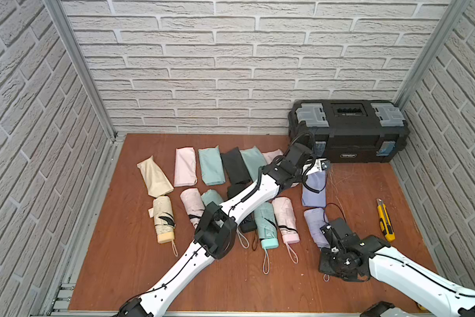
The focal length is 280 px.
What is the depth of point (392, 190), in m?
1.060
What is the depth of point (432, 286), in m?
0.489
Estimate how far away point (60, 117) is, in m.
0.896
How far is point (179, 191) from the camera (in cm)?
102.2
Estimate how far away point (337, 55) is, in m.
0.997
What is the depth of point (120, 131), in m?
1.255
